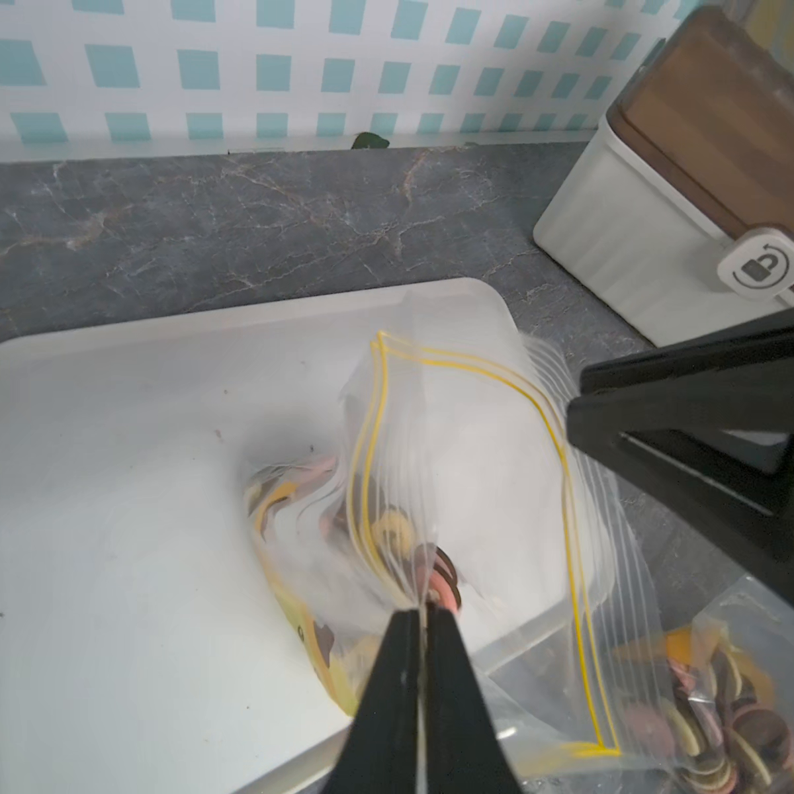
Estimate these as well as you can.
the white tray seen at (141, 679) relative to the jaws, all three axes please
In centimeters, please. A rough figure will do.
14 cm left, 15 cm down, 8 cm forward
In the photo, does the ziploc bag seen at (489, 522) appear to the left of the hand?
no
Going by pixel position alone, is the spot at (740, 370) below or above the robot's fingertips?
above
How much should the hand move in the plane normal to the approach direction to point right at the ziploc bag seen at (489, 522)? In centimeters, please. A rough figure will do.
5 cm right, 15 cm down
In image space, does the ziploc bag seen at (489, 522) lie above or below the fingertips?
above
